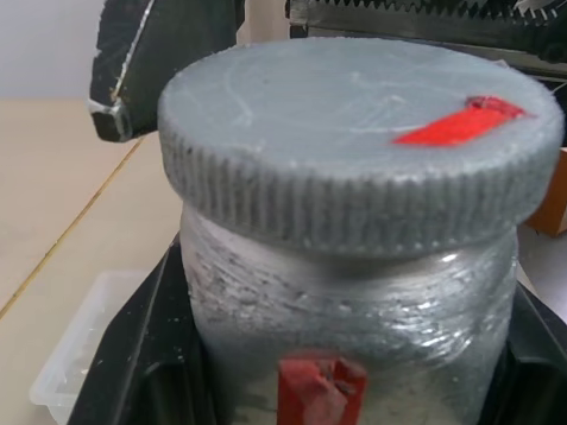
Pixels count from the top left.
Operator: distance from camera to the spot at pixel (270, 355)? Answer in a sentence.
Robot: The camera sees the spot at pixel (270, 355) at a depth of 0.057 m.
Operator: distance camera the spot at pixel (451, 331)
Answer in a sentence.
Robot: From where the picture was taken, the spot at pixel (451, 331) is about 0.055 m away.
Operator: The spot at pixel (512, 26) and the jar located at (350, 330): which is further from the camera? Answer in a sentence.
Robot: Of the spot at pixel (512, 26) and the jar located at (350, 330), the one sitting further away is the spot at pixel (512, 26).
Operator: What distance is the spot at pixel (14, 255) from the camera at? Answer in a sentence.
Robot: The distance between the lens and the spot at pixel (14, 255) is 0.388 m.
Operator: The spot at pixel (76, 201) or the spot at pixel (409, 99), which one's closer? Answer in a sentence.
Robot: Of the spot at pixel (409, 99) and the spot at pixel (76, 201), the one in front from the camera's view is the spot at pixel (409, 99).
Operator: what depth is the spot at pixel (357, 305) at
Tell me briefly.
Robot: The depth of the spot at pixel (357, 305) is 0.053 m.
